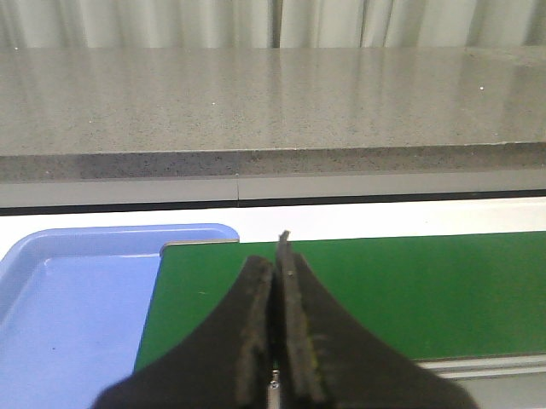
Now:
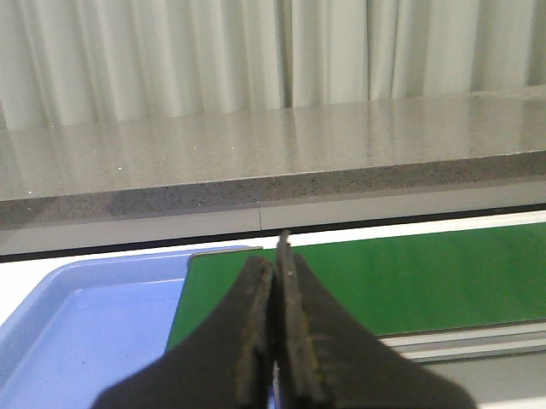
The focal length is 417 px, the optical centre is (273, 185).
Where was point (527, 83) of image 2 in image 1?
[524, 42]
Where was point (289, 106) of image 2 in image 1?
[276, 45]
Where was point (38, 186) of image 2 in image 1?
[1, 138]
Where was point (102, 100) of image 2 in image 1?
[71, 23]
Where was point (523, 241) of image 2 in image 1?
[495, 256]
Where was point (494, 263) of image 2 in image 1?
[464, 282]
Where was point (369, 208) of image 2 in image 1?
[349, 186]
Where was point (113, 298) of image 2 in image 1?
[84, 272]
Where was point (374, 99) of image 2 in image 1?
[366, 46]
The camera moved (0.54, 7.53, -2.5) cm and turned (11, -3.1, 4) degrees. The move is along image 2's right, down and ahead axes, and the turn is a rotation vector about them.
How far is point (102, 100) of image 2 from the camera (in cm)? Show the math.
Match in image 1: (71, 23)
Lens distortion: small
Corrected for the turn = (71, 23) rotated by (-11, 3.1, -4) degrees = (100, 125)
Disparity in y = 125 − 100 = 25 px
Pixels from centre = 125 − 185 = -60 px
Depth = (focal length × move down − pixels from centre × move ahead) / disparity = (417 × 7.53 − (-60) × (-2.5)) / 25 = (3140.01 − 150) / 25 = 2990.01 / 25 = 119.6 cm
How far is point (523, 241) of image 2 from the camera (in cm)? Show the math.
Match in image 1: (495, 256)
Lens distortion: small
Corrected for the turn = (495, 256) rotated by (-11, 3.1, -4) degrees = (545, 328)
Disparity in y = 328 − 241 = 87 px
Pixels from centre = 328 − 185 = 143 px
Depth = (focal length × move down − pixels from centre × move ahead) / disparity = (417 × 7.53 − 143 × (-2.5)) / 87 = (3140.01 − (-357.5)) / 87 = 3497.51 / 87 = 40.2 cm
